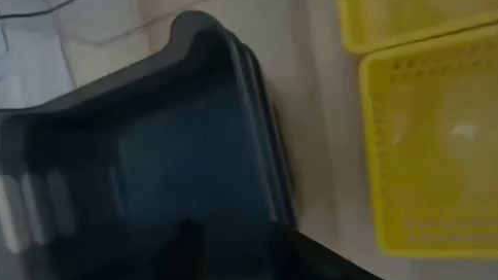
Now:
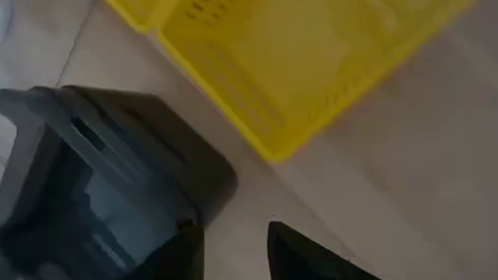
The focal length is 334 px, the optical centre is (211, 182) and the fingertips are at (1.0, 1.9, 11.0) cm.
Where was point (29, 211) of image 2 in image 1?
[85, 114]
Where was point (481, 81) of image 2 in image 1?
out of view
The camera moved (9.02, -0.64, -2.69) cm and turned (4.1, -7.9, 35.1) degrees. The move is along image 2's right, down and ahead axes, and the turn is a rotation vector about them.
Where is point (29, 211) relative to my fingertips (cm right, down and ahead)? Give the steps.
Same point in image 1: (85, 114)
Lens distortion: small
With the camera's turn undone = (85, 114) rotated by (-4.1, 7.9, -35.1) degrees = (125, 207)
Shift in x = 125 - 29 = 96 px
Pixels from centre = 125 - 211 = -86 px
Depth = (focal length * move right - pixels from centre * move ahead) / shift = (334 * 9.02 - (-86) * (-2.69)) / 96 = (3012.68 - 231.34) / 96 = 2781.34 / 96 = 29.0 cm
Right of the camera = (x - centre x) * depth / focal length = (29 - 211) * 29.0 / 334 = -15.8 cm
Down from the camera = (y - centre y) * depth / focal length = (211 - 182) * 29.0 / 334 = 2.5 cm
From the fingertips = (right, down, depth) - fingertips = (-15.8, 2.5, 29.0) - (1.0, 1.9, 11.0) = (-16.8, 0.6, 18.0) cm
Between the fingers? no
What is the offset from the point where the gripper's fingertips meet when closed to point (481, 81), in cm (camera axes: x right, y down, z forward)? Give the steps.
Same point in image 1: out of view, so can't triangulate
Depth: about 19.1 cm
Right of the camera: about 15.7 cm
Down from the camera: about -5.8 cm
From the fingertips = (right, down, depth) - fingertips = (15.7, -5.8, 19.1) - (1.0, 1.9, 11.0) = (14.7, -7.7, 8.1) cm
Between the fingers? no
